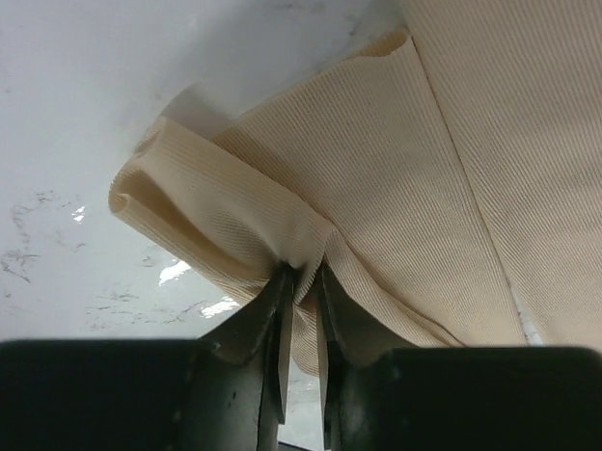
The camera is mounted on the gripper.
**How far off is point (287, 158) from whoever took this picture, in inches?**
Roughly 4.4 in.

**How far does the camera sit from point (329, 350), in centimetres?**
About 7.2 cm from the camera.

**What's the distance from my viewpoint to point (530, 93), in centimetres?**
That's 9.9 cm.

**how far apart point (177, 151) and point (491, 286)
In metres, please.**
The distance is about 0.144 m.

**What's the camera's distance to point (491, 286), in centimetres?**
It's about 16.8 cm away.

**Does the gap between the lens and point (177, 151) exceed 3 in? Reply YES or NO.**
YES

